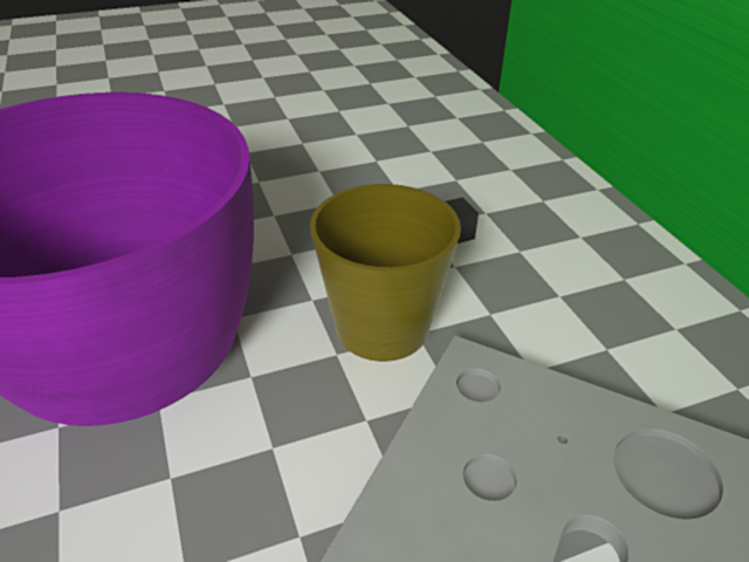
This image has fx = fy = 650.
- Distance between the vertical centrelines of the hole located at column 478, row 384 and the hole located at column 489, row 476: 58 millimetres
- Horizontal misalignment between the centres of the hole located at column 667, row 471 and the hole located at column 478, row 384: 102 millimetres
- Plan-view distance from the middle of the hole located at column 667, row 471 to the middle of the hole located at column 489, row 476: 88 millimetres
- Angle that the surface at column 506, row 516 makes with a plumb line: 90 degrees
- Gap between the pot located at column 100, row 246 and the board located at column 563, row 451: 109 millimetres
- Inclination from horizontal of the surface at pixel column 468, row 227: 90 degrees
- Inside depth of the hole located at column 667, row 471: 5 millimetres
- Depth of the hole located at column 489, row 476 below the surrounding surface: 5 millimetres
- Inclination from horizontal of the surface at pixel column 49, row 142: 87 degrees
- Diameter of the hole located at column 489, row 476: 26 millimetres
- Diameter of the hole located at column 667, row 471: 51 millimetres
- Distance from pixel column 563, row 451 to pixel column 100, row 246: 326 millimetres
